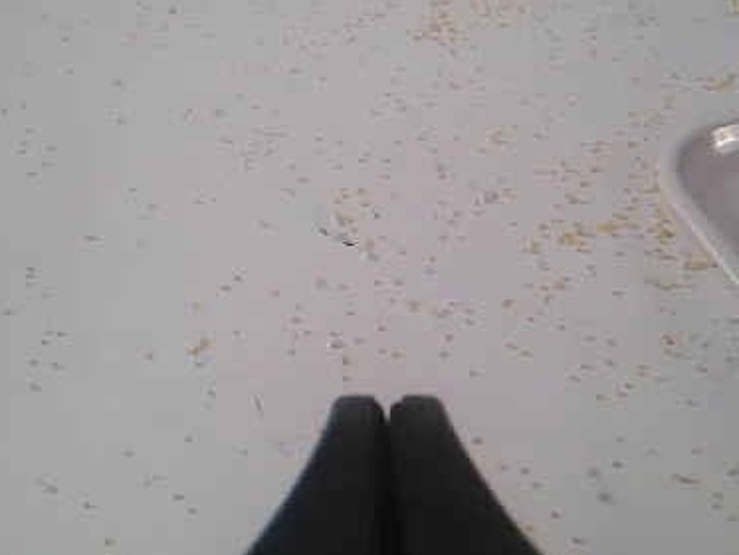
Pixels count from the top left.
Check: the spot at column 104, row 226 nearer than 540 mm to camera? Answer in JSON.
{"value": true}

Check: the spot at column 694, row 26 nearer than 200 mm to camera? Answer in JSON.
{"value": false}

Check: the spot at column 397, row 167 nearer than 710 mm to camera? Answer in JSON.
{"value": true}

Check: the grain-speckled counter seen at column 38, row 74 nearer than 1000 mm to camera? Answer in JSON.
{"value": true}

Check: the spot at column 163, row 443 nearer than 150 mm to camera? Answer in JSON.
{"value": false}

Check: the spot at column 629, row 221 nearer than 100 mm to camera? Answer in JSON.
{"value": false}

